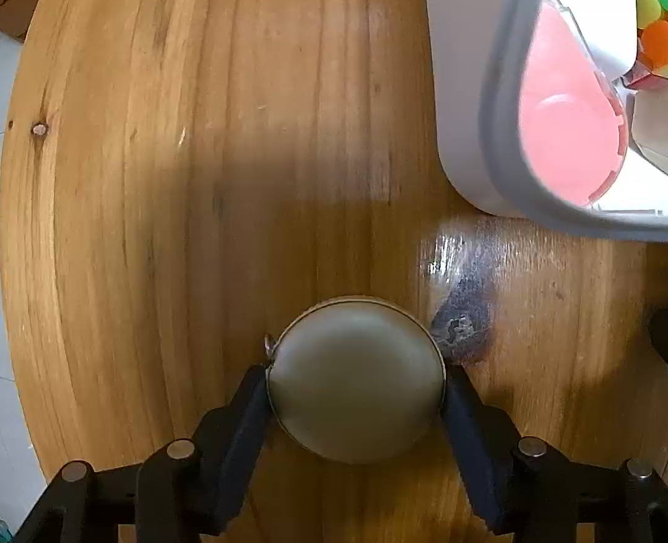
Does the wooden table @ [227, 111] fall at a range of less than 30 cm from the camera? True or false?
true
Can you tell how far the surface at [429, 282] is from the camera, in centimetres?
11.6 cm
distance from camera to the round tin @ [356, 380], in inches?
4.1 in
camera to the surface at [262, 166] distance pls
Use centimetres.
11.5 cm
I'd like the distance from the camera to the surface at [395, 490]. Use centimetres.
12.3 cm
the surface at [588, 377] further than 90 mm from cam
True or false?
true
